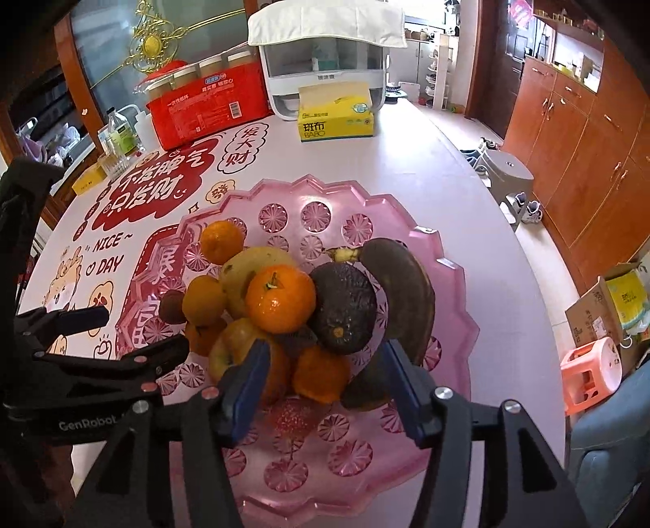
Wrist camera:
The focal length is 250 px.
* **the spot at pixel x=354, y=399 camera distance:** 0.148 m
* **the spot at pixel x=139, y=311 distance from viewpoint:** 0.169 m
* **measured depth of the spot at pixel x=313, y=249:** 0.235 m
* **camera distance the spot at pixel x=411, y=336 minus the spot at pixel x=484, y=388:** -0.031 m
